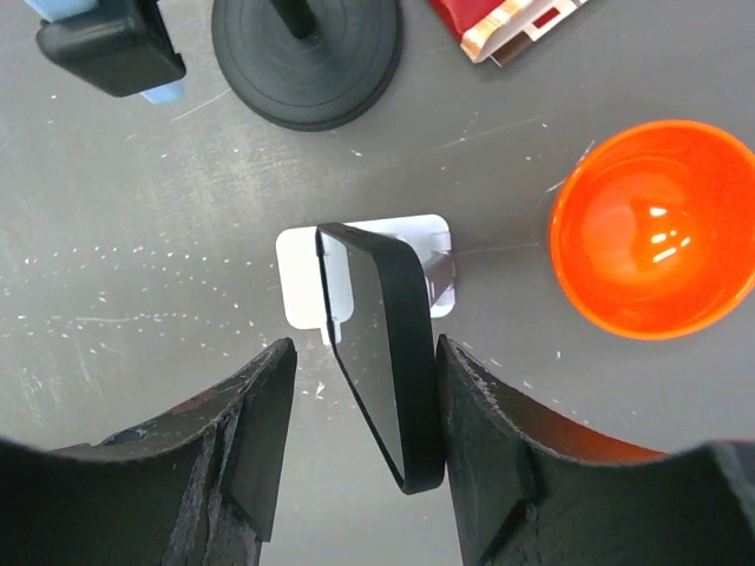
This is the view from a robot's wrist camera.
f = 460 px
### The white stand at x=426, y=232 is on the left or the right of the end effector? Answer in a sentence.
To grasp the white stand, the jaws have to slide right.

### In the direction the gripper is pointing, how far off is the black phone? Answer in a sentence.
Measured along the approach axis, the fingertips are short of the black phone by 0.5 in.

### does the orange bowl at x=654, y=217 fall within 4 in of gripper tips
Nope

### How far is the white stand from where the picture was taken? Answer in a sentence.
The distance from the camera to the white stand is 11.6 in.

